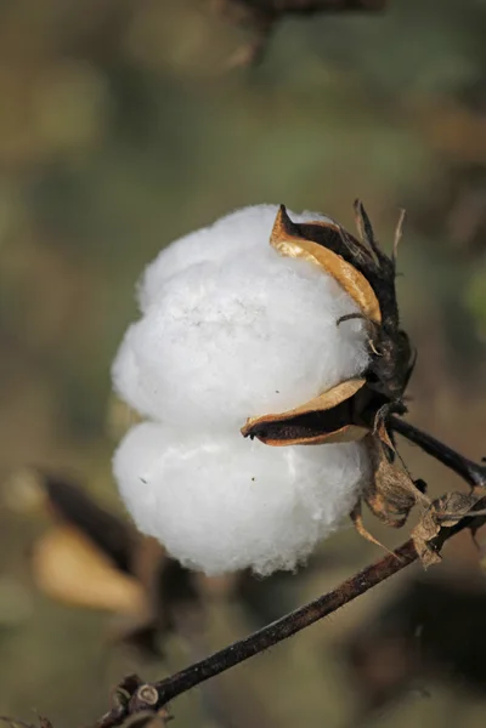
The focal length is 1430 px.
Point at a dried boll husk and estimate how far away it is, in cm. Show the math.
Position in the image: (373, 384)
Endpoints: (337, 223), (376, 541)
Apparent size = √((376 - 337)² + (541 - 223)²) = 320 px
Actual size ≈ 6.8 cm
Distance from the camera = focal length × actual size / apparent size = 1430 × 6.8 / 320 = 30.4 cm
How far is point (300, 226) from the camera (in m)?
0.305
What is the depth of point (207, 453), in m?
0.306
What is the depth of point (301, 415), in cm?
29.1
